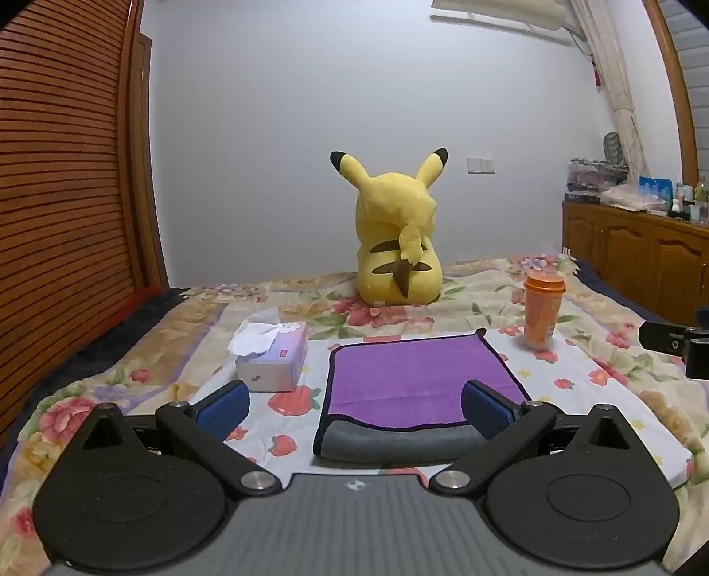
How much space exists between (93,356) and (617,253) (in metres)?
2.144

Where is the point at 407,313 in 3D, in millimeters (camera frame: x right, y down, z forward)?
(121, 16, 828)

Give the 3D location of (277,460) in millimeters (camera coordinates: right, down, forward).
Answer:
(-98, 183, 357)

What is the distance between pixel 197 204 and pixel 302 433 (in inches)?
71.42

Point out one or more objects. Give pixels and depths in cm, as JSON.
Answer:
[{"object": "tissue box", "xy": [273, 361], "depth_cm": 48.6}, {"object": "purple towel", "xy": [417, 381], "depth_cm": 50.2}]

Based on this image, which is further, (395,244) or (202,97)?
(202,97)

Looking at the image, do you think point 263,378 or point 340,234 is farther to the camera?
point 340,234

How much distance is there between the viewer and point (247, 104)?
157.5 cm

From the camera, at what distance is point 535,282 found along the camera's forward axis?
0.533 meters

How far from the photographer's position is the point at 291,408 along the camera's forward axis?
1.509 feet

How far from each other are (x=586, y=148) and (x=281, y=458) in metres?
2.432

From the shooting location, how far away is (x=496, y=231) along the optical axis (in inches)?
73.77

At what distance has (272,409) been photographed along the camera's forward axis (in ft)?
1.498

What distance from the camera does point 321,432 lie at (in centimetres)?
35.0

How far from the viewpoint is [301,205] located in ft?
5.908

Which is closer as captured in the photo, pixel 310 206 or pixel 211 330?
pixel 211 330

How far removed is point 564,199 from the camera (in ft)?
5.844

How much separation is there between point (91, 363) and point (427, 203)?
883mm
